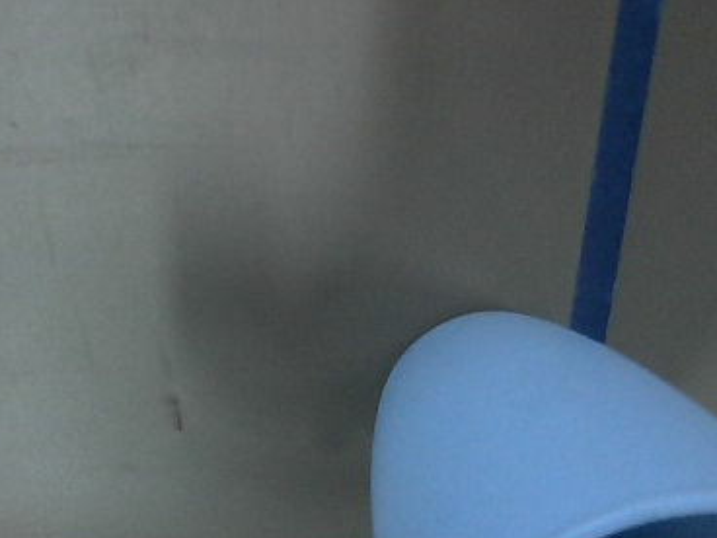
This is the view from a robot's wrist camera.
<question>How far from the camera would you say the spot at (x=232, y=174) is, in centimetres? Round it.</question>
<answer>22 centimetres</answer>
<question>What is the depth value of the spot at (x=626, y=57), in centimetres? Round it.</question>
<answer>22 centimetres</answer>
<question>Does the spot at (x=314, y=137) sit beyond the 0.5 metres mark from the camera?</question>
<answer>no</answer>
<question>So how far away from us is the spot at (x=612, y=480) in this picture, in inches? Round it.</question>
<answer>6 inches</answer>
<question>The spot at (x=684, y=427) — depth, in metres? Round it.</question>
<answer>0.18 metres</answer>
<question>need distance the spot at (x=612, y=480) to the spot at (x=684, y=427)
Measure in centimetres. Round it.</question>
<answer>3 centimetres</answer>
